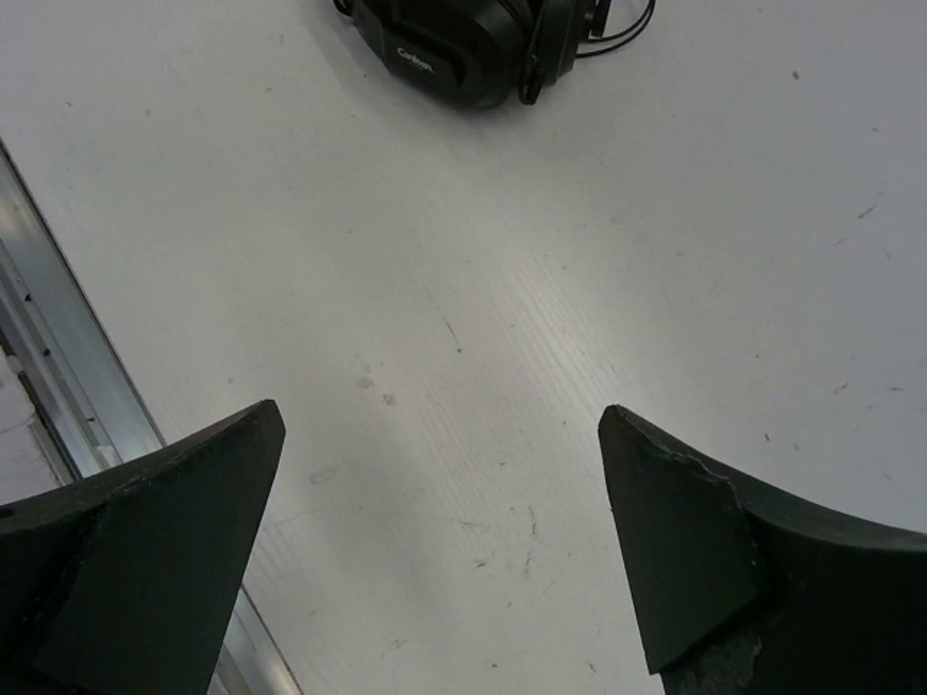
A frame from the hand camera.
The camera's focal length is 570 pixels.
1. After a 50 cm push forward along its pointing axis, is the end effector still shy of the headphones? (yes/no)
no
